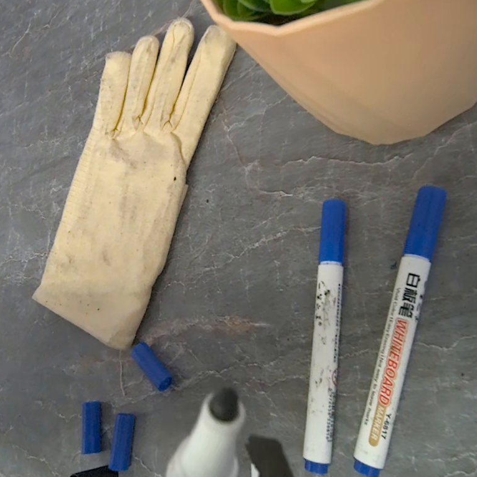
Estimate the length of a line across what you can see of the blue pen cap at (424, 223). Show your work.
True size ≈ 3.3 cm
Edge pixels: (417, 255), (434, 187)
Size in the image = √((434 − 417)² + (255 − 187)²) = 70 px
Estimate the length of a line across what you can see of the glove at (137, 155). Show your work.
True size ≈ 24.6 cm
Edge pixels: (81, 327), (182, 18)
Size in the image = √((182 − 81)² + (327 − 18)²) = 325 px
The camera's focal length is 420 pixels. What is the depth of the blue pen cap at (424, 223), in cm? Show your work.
Distance from the camera = focal length × true size / size in the image = 420 × 3.3 / 70 = 19.8 cm
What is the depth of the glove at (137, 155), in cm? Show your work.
Distance from the camera = focal length × true size / size in the image = 420 × 24.6 / 325 = 31.8 cm
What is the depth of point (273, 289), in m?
0.260
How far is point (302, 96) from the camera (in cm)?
19.0
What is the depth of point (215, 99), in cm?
31.2
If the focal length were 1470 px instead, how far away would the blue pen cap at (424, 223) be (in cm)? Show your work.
Distance from the camera = focal length × true size / size in the image = 1470 × 3.3 / 70 = 69.3 cm
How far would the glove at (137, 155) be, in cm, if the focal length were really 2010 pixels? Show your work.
Distance from the camera = focal length × true size / size in the image = 2010 × 24.6 / 325 = 152.1 cm
